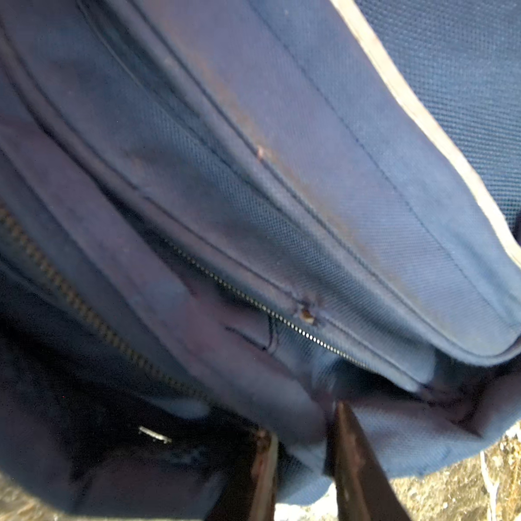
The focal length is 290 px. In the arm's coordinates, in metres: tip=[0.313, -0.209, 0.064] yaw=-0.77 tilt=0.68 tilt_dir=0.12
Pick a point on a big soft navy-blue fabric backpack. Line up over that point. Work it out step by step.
Big soft navy-blue fabric backpack: at (240, 214)
Spot straight below the gripper: (304, 418)
Offset right in the picture ≈ -0.023 m
Offset up in the picture ≈ 0.060 m
Picture right, in the arm's axes = (cos(yaw), sin(yaw)) = (cos(-0.77), sin(-0.77)) = (0.718, -0.696)
Picture up, in the arm's axes = (-sin(yaw), cos(yaw)) = (0.696, 0.718)
Move = offset right × picture right + offset up × picture up = -0.023 × (0.718, -0.696) + 0.060 × (0.696, 0.718) = (0.025, 0.059) m
New position = tip + move = (0.313, -0.209) + (0.025, 0.059) = (0.338, -0.150) m
Distance to move = √(0.025² + 0.059²) = 0.064 m
Lined up before moving (within 0.02 m)? 0.064 ≥ 0.02, so no
